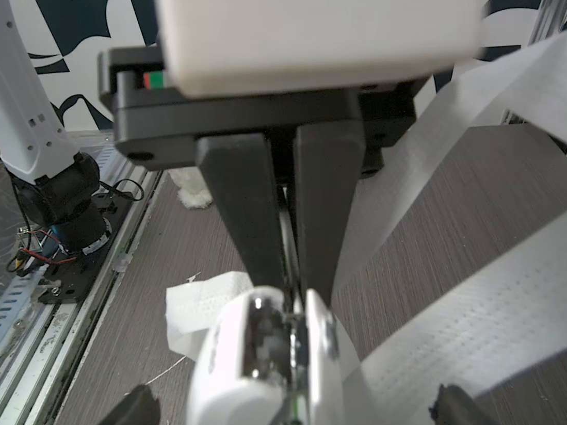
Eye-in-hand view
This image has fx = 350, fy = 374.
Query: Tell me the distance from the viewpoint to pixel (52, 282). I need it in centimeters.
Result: 48.0 cm
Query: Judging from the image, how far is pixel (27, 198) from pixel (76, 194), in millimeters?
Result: 50 mm
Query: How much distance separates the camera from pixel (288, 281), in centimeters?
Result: 10.6 cm
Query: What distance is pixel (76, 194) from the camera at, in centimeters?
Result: 45.7 cm
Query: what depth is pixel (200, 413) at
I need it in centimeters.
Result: 6.7 cm
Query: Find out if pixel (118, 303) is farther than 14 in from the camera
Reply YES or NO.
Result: YES
